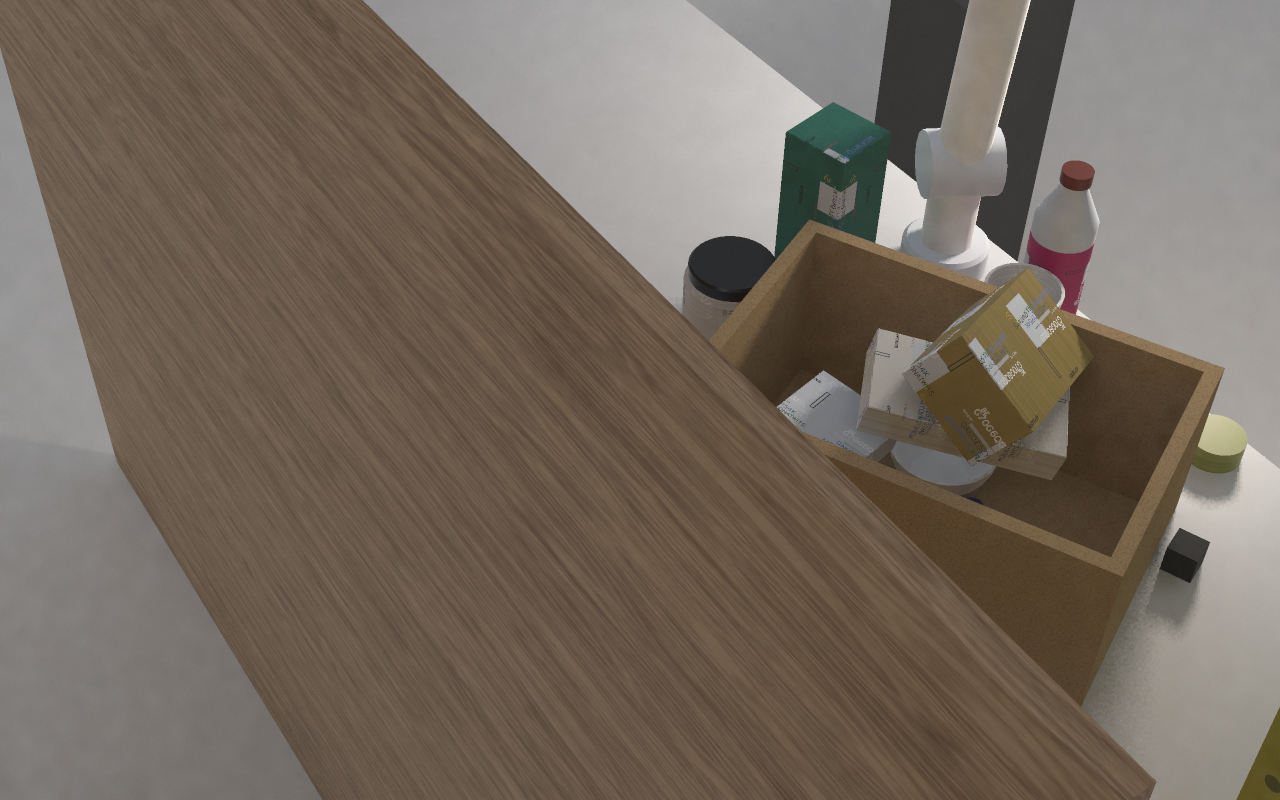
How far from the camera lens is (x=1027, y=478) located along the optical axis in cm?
154.2

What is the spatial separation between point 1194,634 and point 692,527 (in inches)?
25.04

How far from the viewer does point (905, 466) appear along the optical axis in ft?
4.91

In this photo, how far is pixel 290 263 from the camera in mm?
1476

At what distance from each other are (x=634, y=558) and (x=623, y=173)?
34.48 inches

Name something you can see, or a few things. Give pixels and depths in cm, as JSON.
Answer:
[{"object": "cylinder", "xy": [1220, 445], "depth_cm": 154.8}, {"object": "cube", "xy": [1184, 555], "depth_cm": 144.6}]

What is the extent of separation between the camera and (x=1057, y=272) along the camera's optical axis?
1.62m

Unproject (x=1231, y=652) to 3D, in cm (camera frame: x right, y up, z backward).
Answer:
(48.8, -20.8, -140.8)

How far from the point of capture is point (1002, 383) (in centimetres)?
132.6

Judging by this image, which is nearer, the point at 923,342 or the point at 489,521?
the point at 489,521

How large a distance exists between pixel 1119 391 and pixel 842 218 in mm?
309

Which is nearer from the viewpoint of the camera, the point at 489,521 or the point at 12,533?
the point at 489,521

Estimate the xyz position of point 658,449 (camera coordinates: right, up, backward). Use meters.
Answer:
(0.010, -0.028, -0.969)

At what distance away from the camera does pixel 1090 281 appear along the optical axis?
3.23 metres

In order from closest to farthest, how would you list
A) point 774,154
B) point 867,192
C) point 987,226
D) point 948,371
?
1. point 948,371
2. point 867,192
3. point 774,154
4. point 987,226

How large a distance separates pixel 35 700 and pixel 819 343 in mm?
1466

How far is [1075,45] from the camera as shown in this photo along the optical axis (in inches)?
150.42

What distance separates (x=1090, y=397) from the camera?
1.48 metres
